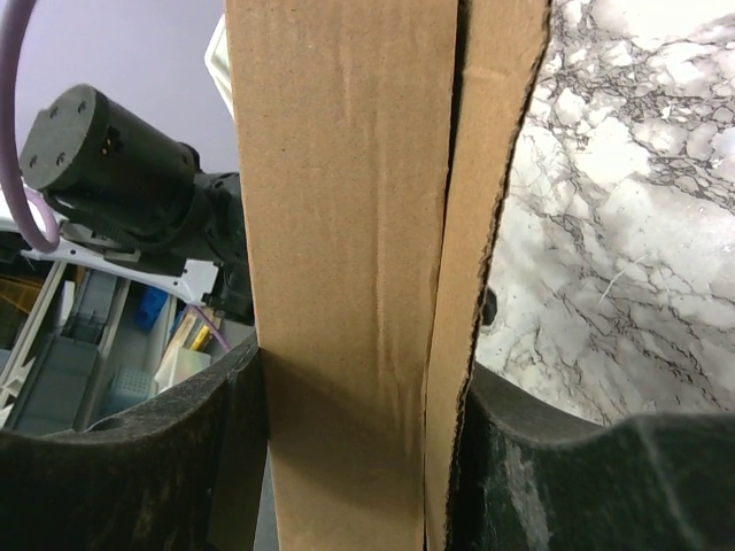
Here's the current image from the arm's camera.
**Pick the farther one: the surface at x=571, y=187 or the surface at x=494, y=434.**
The surface at x=571, y=187 lies farther out.

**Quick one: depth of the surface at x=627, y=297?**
About 27.8 cm.

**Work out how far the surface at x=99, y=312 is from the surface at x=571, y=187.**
Straight line: 273.6 cm.

